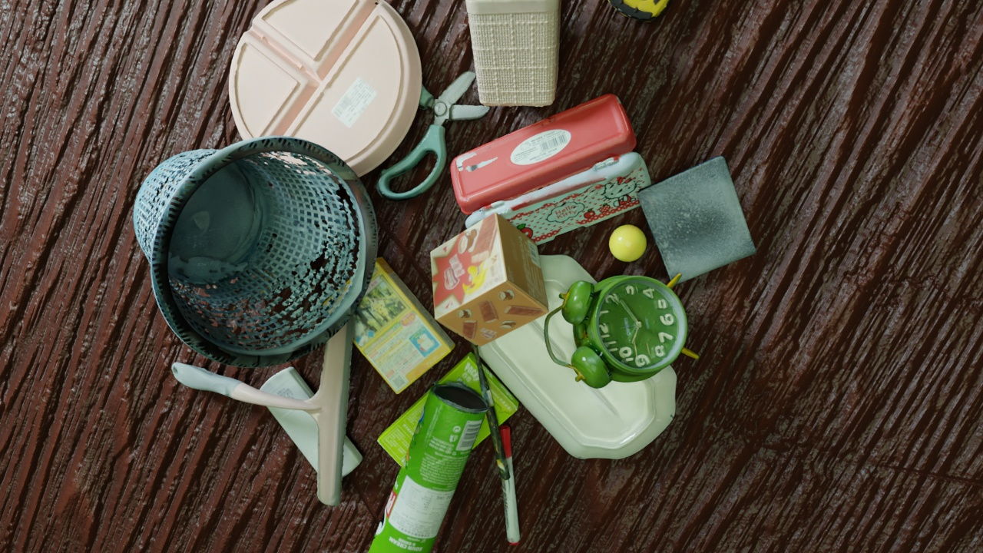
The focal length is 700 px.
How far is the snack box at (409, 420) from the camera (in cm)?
83.3
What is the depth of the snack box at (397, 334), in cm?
82.6
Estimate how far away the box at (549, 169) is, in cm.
77.3
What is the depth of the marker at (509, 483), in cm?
83.8
